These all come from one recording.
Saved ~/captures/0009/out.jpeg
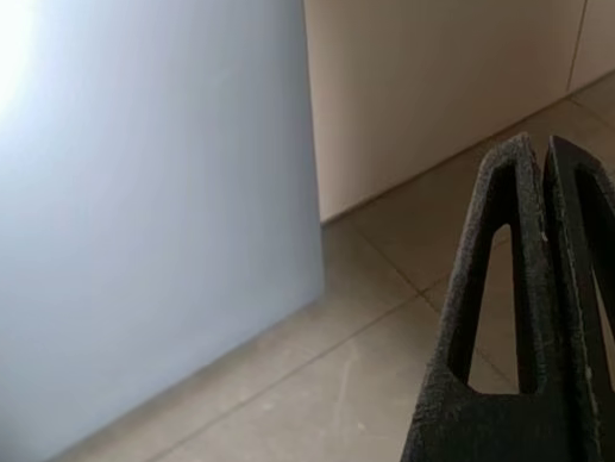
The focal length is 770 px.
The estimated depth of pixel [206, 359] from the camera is 117 cm.
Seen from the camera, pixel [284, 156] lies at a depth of 100 cm.
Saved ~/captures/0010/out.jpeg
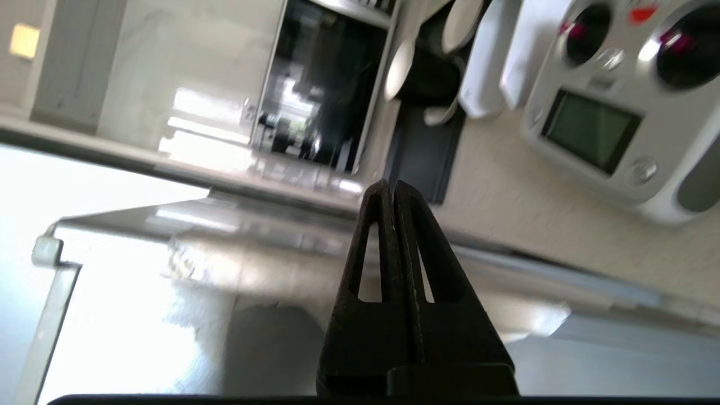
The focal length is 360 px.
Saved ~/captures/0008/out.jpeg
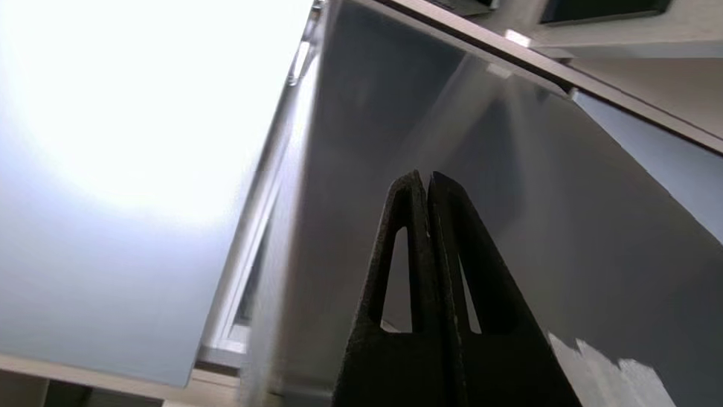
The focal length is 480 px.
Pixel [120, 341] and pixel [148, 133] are 31 cm apart.
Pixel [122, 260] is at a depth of 69 cm.
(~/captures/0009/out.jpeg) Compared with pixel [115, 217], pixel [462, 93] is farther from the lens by 32 cm.
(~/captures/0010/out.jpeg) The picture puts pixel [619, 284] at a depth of 28 cm.
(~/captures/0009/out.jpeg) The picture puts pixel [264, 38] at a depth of 87 cm.
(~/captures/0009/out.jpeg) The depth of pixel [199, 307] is 109 cm.
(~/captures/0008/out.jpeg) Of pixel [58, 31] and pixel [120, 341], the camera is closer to pixel [58, 31].
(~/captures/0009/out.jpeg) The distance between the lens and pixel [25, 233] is 87 cm.
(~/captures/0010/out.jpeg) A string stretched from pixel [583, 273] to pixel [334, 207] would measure 53 cm.
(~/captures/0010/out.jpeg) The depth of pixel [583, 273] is 31 cm.
